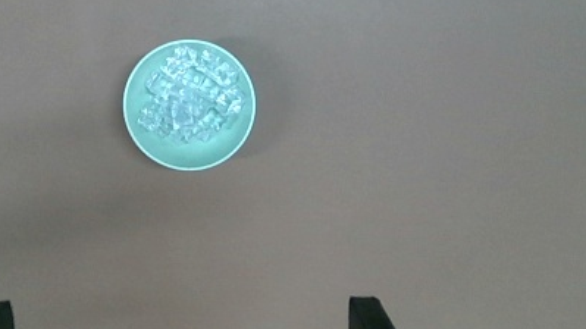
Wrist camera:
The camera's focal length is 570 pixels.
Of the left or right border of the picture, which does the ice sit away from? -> right
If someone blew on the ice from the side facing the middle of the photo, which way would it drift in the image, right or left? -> left
